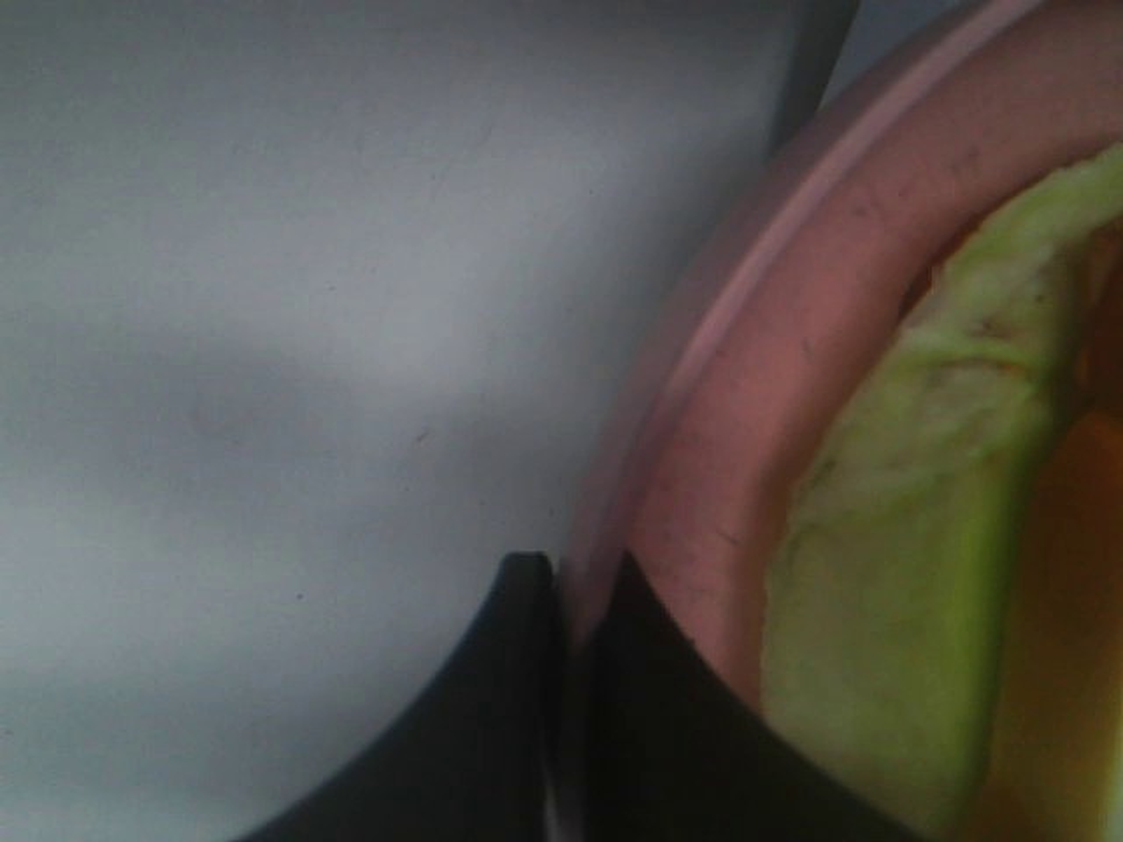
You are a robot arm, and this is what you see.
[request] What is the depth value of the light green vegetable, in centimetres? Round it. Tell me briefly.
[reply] In this image, the depth of the light green vegetable is roughly 13 cm.
